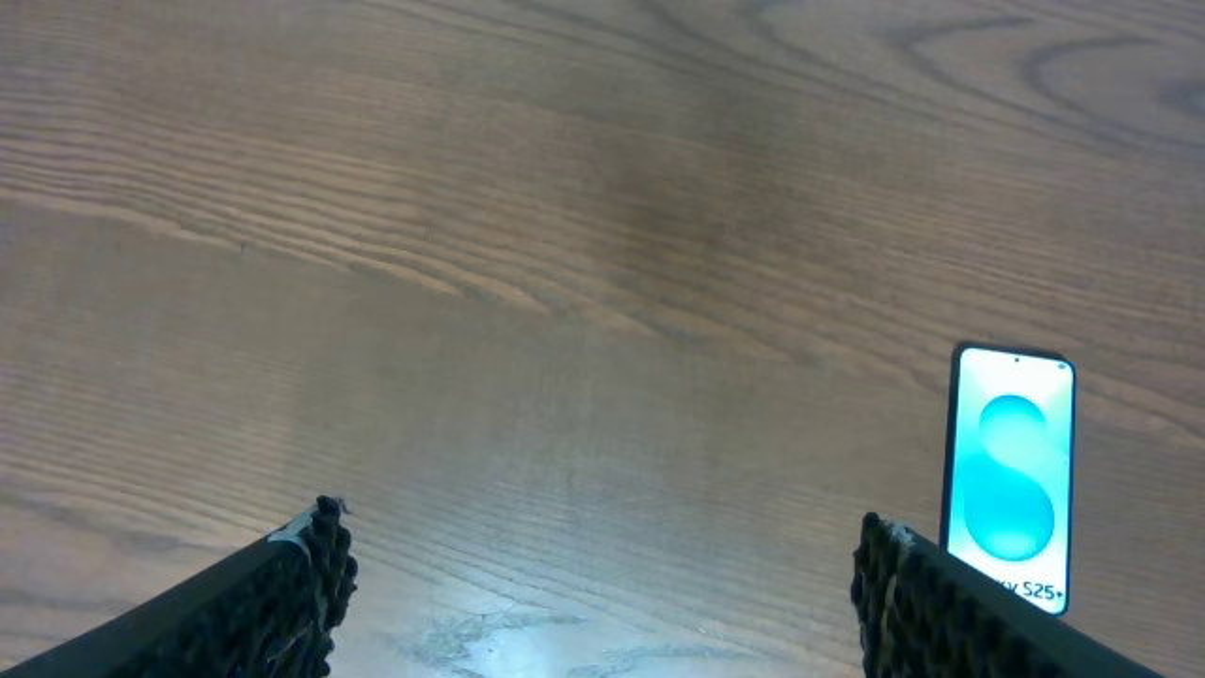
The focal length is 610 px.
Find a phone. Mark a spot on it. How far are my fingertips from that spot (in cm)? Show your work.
Where the fingertips would meet: pixel (601, 556), depth ≈ 9.5 cm
Phone: pixel (1010, 417), depth ≈ 38.2 cm
Ahead = object depth − fingertip depth = 38.2 − 9.5 = 28.7 cm
Right of the fingertips ≈ 25.4 cm
Down from the fingertips ≈ 1.5 cm
Distance = √(ahead² + right² + down²) = √(28.7² + 25.4² + 1.5²) = 38.4 cm
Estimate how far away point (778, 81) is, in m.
0.432
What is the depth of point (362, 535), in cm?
37.8
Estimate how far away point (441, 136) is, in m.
0.426
